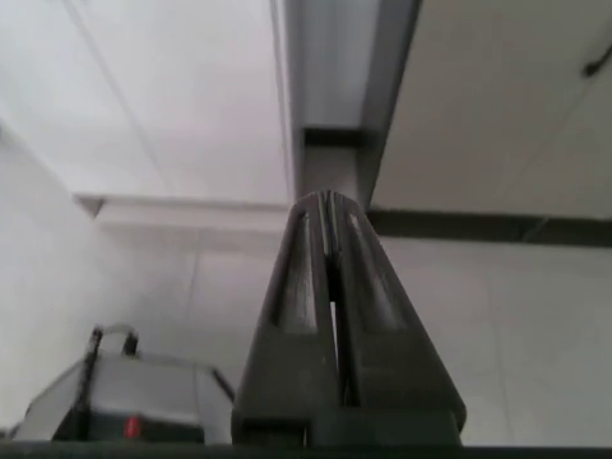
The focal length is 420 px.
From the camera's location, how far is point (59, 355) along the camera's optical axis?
39.18 inches

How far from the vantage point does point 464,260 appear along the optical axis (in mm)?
1056

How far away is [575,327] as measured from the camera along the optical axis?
104.3 centimetres

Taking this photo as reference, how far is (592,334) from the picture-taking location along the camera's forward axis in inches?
40.92

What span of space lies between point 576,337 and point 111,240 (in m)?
1.21

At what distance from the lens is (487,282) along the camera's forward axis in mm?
1056

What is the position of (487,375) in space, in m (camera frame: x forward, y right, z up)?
(0.999, 0.432, -0.348)

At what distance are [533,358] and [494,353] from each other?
0.10 meters

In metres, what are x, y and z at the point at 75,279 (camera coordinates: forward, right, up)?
(1.052, -0.593, -0.129)

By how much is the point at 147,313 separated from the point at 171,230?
0.718 feet

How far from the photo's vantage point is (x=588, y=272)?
3.526ft

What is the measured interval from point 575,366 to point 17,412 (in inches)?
52.31

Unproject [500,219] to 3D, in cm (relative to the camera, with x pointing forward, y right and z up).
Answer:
(108.0, 49.9, 2.5)

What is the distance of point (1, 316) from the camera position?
1.02 m

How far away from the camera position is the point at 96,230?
108.4cm

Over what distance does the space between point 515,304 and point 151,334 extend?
2.989 ft

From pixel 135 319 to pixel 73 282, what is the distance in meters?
0.19

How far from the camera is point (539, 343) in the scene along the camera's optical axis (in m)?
1.03
